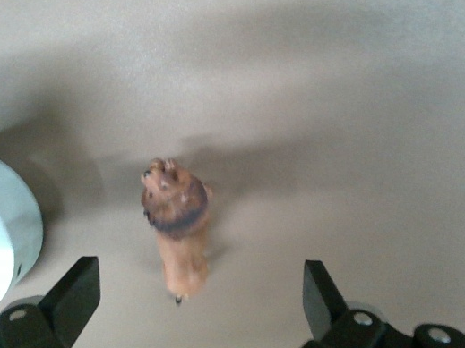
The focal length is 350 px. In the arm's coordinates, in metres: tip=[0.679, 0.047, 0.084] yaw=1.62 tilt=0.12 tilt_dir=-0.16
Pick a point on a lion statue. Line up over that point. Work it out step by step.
Lion statue: pixel (175, 236)
Going straight down, the gripper lands at: (208, 235)
Gap right in the image ≈ -0.015 m
Gap up in the image ≈ 0.013 m
Image right, in the arm's axes = (cos(yaw), sin(yaw)) = (cos(1.62), sin(1.62)) = (-0.049, 0.999)
Image up, in the arm's axes = (-sin(yaw), cos(yaw)) = (-0.999, -0.049)
Move = gap right * image right + gap up * image up = -0.015 * (-0.049, 0.999) + 0.013 * (-0.999, -0.049) = (-0.012, -0.016) m
New position = tip + move = (0.679, 0.047) + (-0.012, -0.016) = (0.667, 0.031) m
Length of the move = sqrt((-0.012)^2 + (-0.016)^2) = 0.02000 m
Lined up to begin with (within 0.02 m)? 0.02000 >= 0.02, so no
